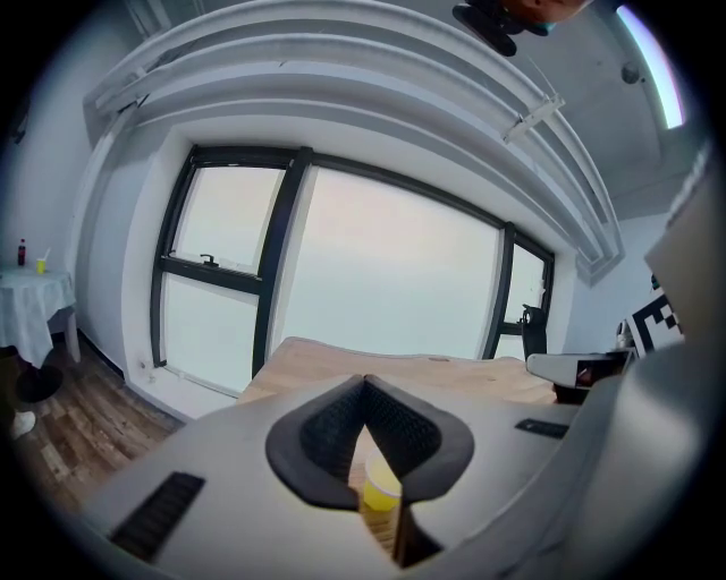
* **estimated depth of the point at (263, 253) (cm):** 84.7
* **depth reading for the point at (437, 155) (cm):** 73.2
* **the point at (342, 238) depth (cm):** 100.4
* **depth of the point at (393, 165) (cm):** 92.0
* **distance camera to the point at (463, 236) (cm):** 114.5
